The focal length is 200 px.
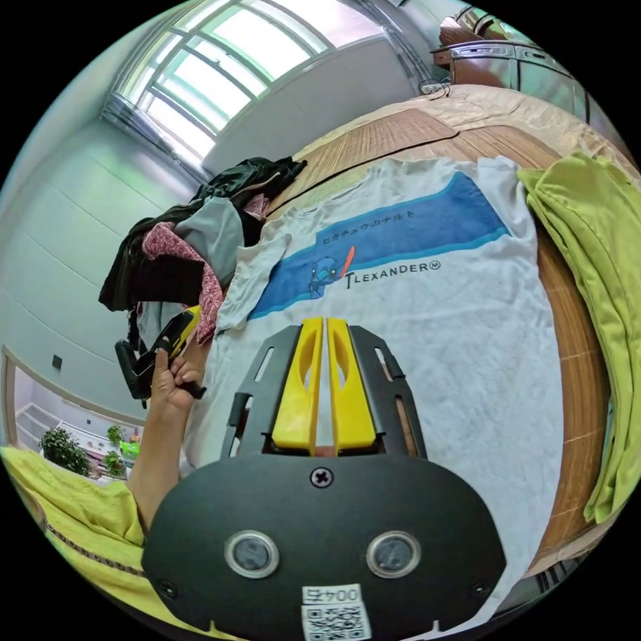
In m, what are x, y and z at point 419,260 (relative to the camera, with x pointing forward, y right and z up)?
(0.220, 0.123, 0.076)

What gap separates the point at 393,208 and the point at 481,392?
0.989 ft

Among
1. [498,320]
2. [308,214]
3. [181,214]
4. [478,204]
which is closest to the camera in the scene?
[498,320]

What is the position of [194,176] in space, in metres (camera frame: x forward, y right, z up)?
(1.746, -1.568, 1.791)

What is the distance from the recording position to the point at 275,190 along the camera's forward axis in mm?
733

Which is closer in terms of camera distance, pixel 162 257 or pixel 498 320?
pixel 498 320

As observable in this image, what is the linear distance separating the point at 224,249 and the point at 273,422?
61.8 cm

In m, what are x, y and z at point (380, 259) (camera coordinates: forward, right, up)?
(0.256, 0.083, 0.085)

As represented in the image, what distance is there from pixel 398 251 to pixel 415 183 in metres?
0.181

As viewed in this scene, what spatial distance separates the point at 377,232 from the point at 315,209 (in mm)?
231

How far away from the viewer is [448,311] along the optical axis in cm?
17.2

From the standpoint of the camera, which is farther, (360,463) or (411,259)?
(411,259)

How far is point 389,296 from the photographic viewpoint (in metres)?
0.222

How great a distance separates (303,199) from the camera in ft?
1.727

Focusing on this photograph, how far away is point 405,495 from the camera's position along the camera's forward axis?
0.036 m

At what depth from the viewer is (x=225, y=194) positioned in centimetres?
62.3

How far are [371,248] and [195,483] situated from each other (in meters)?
0.304

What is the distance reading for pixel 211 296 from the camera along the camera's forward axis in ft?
1.624

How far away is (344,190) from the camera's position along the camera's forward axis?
15.96 inches

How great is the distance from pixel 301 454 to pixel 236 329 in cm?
37.5

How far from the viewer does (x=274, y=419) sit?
64 millimetres

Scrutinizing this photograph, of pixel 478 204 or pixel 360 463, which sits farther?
pixel 478 204

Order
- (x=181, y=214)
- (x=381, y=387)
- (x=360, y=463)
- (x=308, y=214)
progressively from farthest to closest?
(x=181, y=214)
(x=308, y=214)
(x=381, y=387)
(x=360, y=463)
